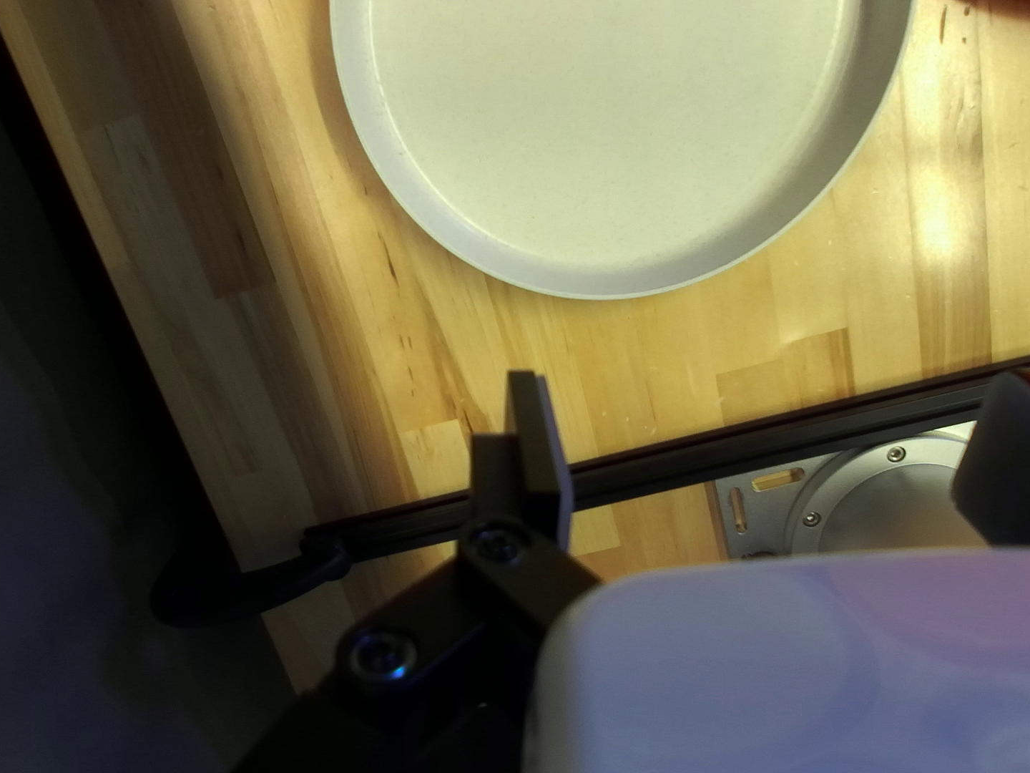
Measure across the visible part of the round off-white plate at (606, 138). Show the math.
Real size ≈ 22.4 cm
Opposite edges: (365, 149), (855, 149)
Apparent size = 855 - 365 = 490 px
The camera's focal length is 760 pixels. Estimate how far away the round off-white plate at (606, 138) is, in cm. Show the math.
Distance = focal length * real size / apparent size = 760 * 22.4 / 490 = 34.7 cm
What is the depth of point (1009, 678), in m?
0.066
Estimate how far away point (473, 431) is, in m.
0.423
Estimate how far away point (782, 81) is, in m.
0.350
